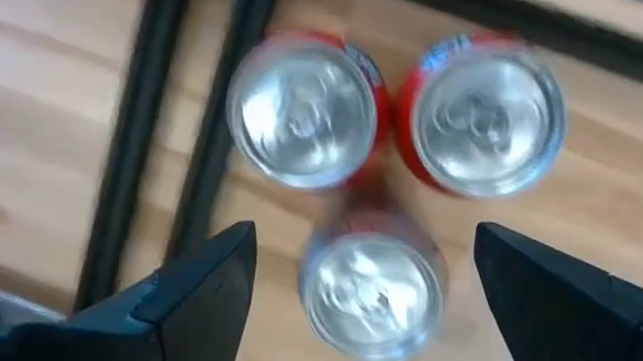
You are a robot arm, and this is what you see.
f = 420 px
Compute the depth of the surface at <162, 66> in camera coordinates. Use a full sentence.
Along the camera's viewing axis, the surface at <162, 66> is 26.2 cm out.

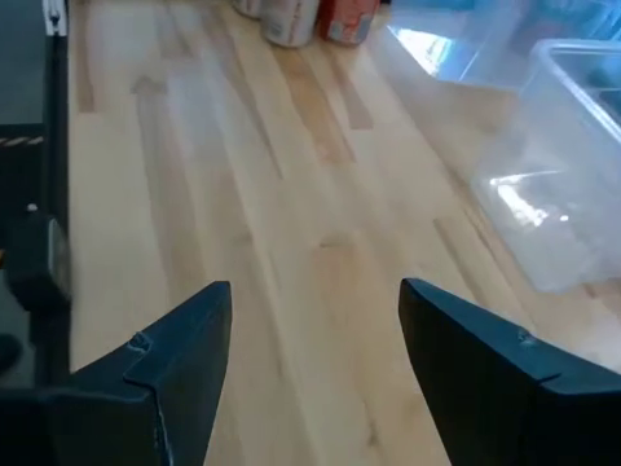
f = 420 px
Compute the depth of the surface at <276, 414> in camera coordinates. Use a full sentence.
Along the camera's viewing axis, the surface at <276, 414> is 27.9 cm out.

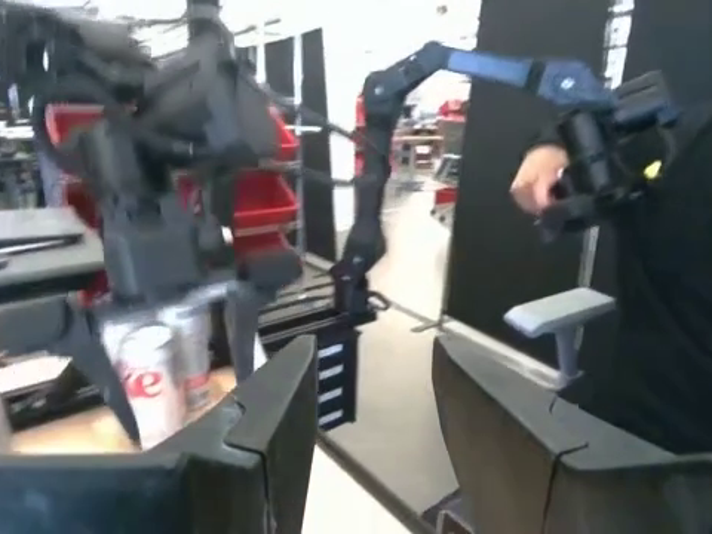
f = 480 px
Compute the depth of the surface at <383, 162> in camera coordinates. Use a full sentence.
Along the camera's viewing axis, the surface at <383, 162> is 78.0 cm out.

